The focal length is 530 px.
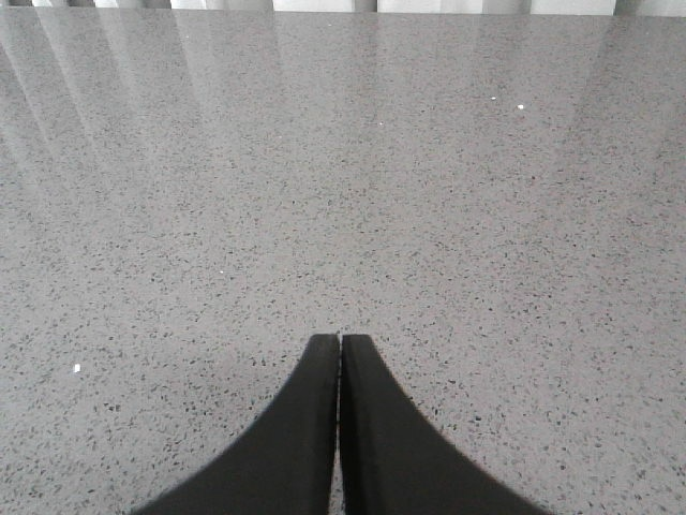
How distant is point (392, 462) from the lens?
0.067m

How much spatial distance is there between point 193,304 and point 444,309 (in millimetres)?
159

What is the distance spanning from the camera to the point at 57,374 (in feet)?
0.998

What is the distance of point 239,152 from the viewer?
45.5cm

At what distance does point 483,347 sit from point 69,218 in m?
0.312

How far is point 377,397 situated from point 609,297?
0.975 feet

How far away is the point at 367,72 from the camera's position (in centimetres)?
55.1

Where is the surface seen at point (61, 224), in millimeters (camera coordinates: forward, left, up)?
(396, 207, 15)

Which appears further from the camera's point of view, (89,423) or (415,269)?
(415,269)

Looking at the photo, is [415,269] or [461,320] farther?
[415,269]

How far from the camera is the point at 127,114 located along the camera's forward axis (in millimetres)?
504

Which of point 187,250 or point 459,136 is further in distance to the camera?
point 459,136

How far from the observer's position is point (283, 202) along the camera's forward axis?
40.7cm

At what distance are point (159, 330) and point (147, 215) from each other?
113 mm

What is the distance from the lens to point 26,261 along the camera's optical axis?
14.56 inches

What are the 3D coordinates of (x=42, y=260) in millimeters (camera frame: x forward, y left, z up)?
(370, 206, -11)

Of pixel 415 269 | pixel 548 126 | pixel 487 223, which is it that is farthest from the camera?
pixel 548 126

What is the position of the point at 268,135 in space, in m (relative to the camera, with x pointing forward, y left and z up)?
(0.473, 0.064, 0.098)

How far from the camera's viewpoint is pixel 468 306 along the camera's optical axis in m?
0.331

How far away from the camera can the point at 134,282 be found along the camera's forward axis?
35.3 centimetres

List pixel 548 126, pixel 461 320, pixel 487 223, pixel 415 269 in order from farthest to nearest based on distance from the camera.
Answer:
1. pixel 548 126
2. pixel 487 223
3. pixel 415 269
4. pixel 461 320

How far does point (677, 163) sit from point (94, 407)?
45.3 centimetres

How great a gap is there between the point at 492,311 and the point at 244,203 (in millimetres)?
200
